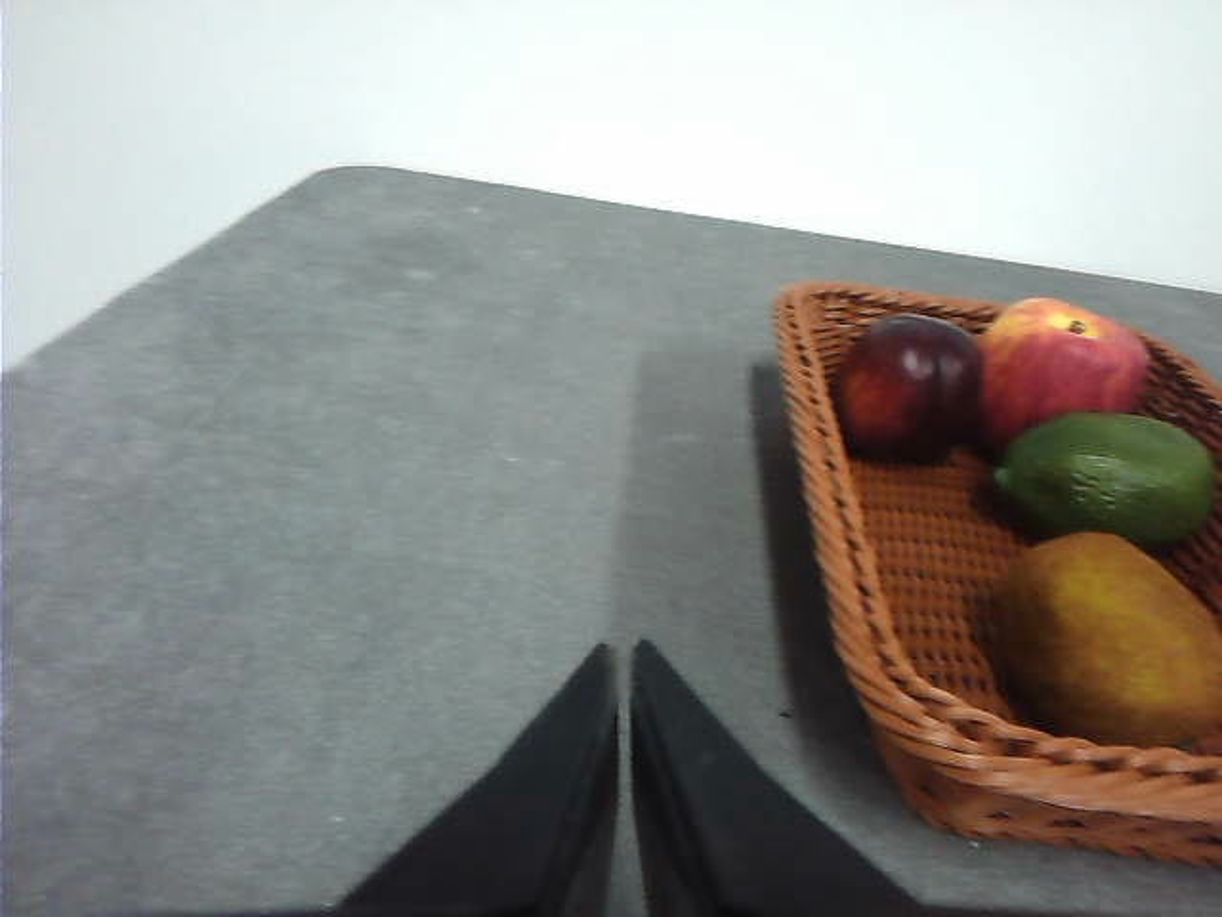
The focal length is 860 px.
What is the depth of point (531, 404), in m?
0.419
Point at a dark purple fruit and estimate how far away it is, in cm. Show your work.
Pixel: (909, 386)
Edges: (908, 316), (908, 461)
Span in the image = 461 - 316 = 145 px
Real span ~ 6.3 cm
Depth = focal length * real span / span in the image = 860 * 6.3 / 145 = 37.4 cm
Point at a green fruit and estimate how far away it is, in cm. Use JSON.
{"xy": [1106, 474], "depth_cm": 32.5}
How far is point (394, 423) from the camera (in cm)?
38.8
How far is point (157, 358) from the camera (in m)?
0.409
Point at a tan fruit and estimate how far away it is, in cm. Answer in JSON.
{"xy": [1112, 640], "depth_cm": 24.4}
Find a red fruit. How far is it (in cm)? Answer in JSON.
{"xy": [1062, 363], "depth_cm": 36.3}
